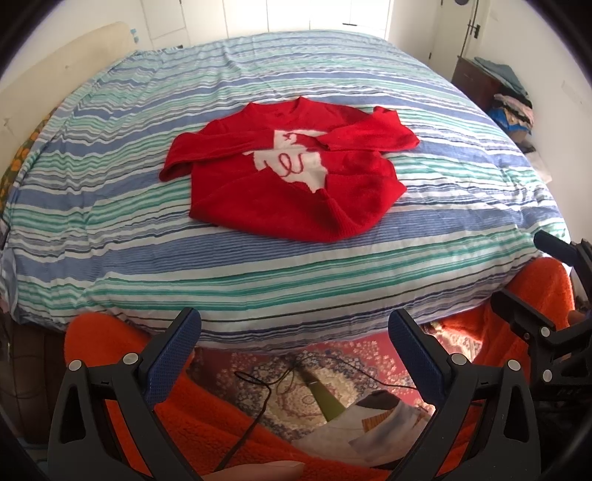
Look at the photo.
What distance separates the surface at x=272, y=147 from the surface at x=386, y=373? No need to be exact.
74cm
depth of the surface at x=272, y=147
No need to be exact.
41cm
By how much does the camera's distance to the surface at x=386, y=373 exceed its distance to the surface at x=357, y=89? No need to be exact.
10cm
